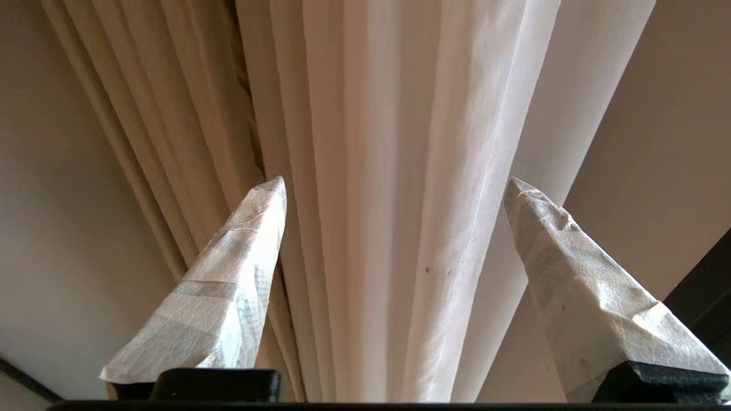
The depth of the spot at (473, 355) is 399 millimetres.
In the real scene, the spot at (485, 342) and the spot at (696, 305) are separated by 209 millimetres, point to point.
The picture puts the spot at (485, 342) at a depth of 384 millimetres.
